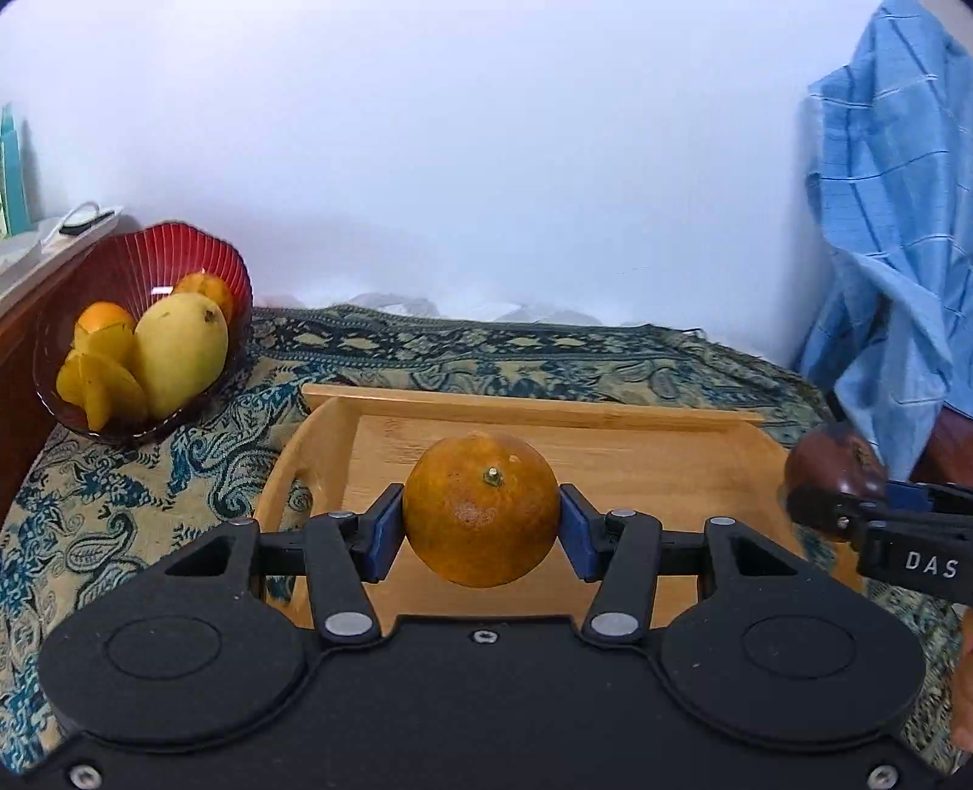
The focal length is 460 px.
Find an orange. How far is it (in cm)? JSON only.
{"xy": [481, 500], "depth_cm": 12.2}
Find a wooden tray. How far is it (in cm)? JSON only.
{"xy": [684, 467], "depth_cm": 30.9}
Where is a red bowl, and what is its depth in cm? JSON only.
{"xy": [129, 270], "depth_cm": 33.1}
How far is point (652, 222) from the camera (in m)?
0.503
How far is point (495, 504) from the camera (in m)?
0.121
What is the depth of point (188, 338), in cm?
26.2
